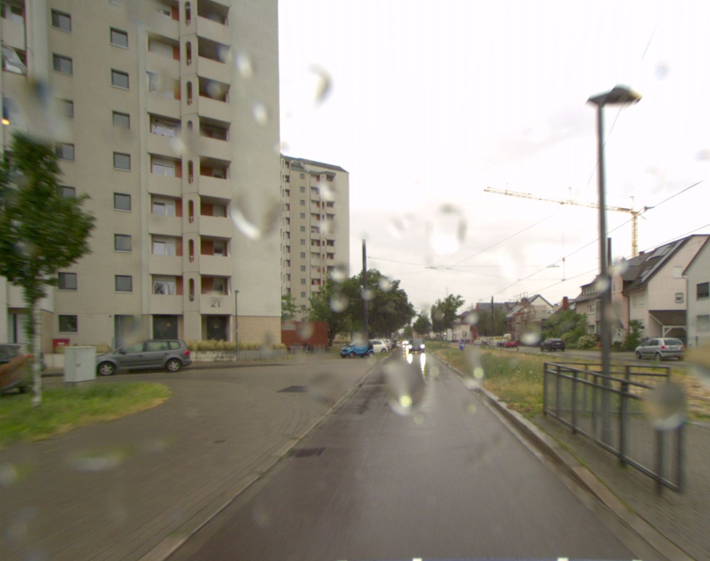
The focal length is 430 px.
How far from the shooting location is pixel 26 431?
7401 mm

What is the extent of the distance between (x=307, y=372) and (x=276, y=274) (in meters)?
15.4

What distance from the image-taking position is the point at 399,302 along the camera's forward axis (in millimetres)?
49421

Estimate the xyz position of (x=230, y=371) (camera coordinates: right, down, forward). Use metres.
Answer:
(-5.94, 4.60, 21.97)

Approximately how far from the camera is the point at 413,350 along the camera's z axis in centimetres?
4707

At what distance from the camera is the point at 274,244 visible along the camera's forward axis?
34915 mm

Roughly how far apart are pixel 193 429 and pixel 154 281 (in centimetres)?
2573

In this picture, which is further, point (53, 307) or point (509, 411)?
point (53, 307)

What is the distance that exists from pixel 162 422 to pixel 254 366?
55.3 ft

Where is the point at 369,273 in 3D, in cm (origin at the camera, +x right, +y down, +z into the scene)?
(209, -64, 5104)

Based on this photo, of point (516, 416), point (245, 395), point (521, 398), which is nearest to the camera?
point (516, 416)

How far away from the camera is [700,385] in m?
12.2

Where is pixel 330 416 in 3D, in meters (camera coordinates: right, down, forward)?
(-0.51, 3.04, 9.45)

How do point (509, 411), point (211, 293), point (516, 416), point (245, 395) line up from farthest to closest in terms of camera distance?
point (211, 293), point (245, 395), point (509, 411), point (516, 416)

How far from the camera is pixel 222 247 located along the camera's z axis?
3357 cm

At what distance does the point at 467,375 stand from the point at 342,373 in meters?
6.89

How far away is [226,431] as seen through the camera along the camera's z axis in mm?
7803

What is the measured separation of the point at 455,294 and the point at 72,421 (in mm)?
33800

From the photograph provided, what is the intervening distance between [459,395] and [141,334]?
2543cm

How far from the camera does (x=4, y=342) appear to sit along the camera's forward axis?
24.1 m

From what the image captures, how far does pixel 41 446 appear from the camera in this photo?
7008 mm

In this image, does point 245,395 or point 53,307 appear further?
point 53,307
